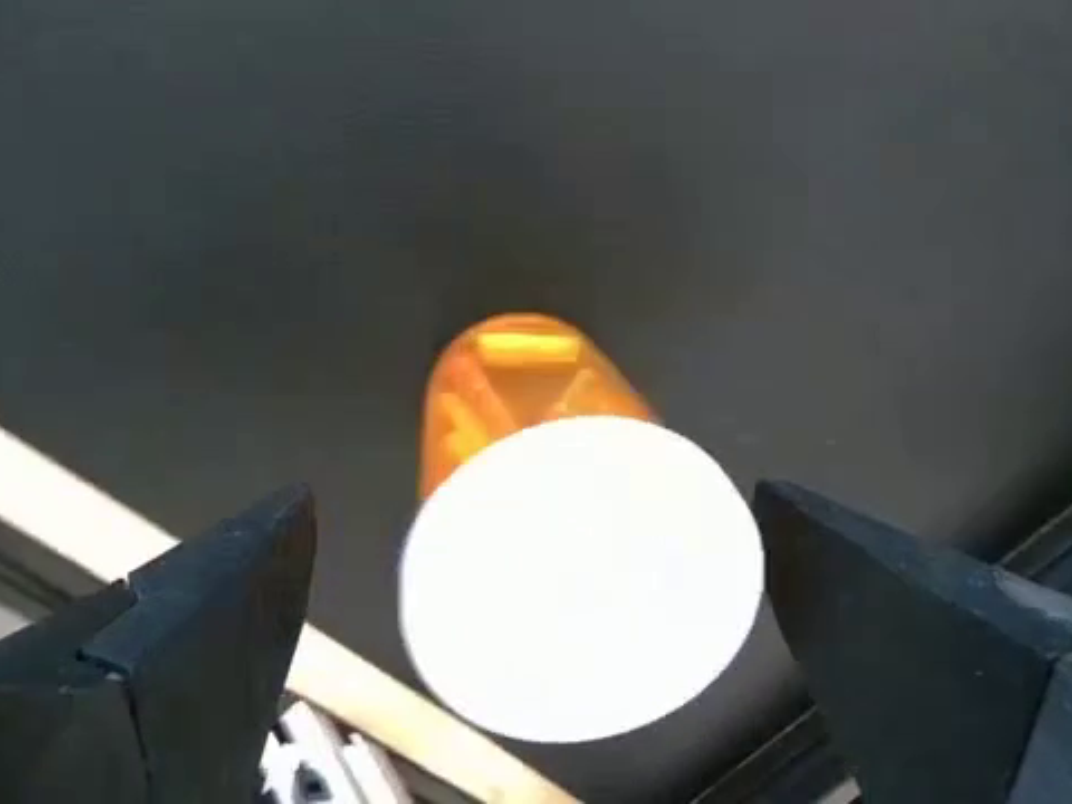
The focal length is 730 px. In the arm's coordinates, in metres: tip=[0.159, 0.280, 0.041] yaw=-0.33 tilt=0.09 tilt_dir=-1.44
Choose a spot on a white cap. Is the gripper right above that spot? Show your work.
White cap: at (581, 575)
Spot straight below the gripper: (556, 526)
Gap right in the image ≈ 0.001 m
Gap up in the image ≈ 0.000 m
Image right, in the arm's axes = (cos(yaw), sin(yaw)) = (cos(-0.33), sin(-0.33)) = (0.946, -0.324)
Image up, in the arm's axes = (-sin(yaw), cos(yaw)) = (0.324, 0.946)
Move = gap right * image right + gap up * image up = 0.001 * (0.946, -0.324) + 0.000 * (0.324, 0.946) = (0.001, 0.000) m
Goal = tip + move = (0.159, 0.280) + (0.001, 0.000) = (0.160, 0.280) m
Length of the move = sqrt(0.001^2 + 0.000^2) = 0.001 m
Lined up (within 0.02 m)? 0.001 < 0.02, so yes
